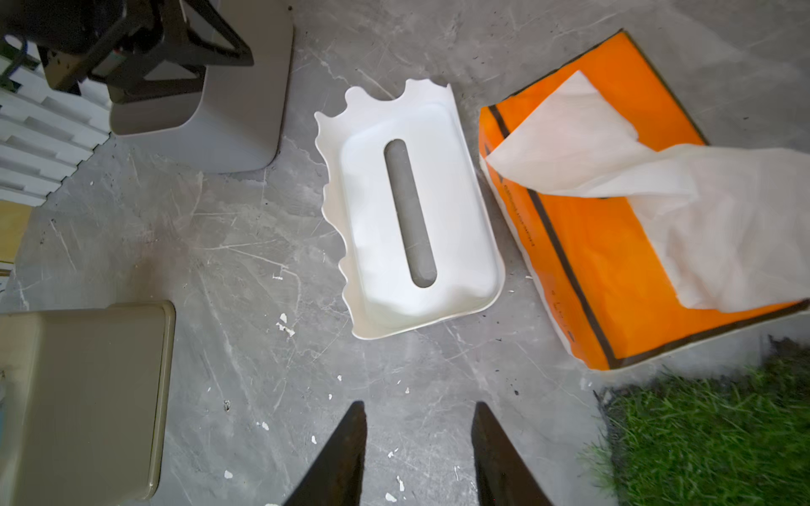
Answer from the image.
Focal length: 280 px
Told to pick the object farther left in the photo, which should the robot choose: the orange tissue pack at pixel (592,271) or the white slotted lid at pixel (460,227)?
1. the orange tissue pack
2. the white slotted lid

2

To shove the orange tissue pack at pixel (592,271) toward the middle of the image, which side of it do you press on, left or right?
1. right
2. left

1

